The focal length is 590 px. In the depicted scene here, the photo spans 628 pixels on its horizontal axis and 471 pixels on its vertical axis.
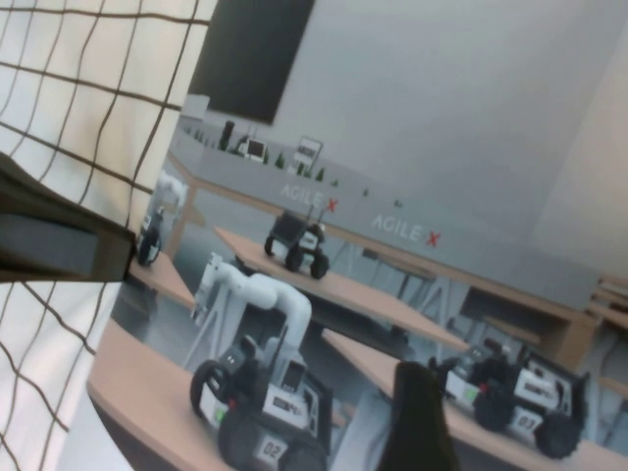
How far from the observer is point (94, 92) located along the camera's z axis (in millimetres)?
337

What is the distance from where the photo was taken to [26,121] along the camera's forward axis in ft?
1.293

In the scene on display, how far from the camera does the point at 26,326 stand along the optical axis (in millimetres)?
352

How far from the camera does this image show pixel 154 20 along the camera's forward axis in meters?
0.305

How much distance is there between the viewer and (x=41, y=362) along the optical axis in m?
0.334

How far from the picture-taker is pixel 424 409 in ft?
0.315

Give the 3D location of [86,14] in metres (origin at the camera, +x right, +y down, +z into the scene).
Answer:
(-0.134, -0.140, 0.357)

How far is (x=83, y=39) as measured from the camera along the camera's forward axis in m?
0.356

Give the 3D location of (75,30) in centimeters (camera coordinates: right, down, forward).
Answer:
(-14.3, -13.2, 36.4)

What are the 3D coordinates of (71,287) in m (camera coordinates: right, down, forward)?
(-0.130, 0.021, 0.324)

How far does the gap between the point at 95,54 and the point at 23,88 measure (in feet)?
0.316

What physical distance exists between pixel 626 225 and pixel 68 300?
0.901 ft

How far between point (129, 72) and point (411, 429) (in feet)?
0.914

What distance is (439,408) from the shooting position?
95 mm

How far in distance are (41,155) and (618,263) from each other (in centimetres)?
33.6

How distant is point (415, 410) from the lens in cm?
9.5

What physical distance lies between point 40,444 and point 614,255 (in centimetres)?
29.8
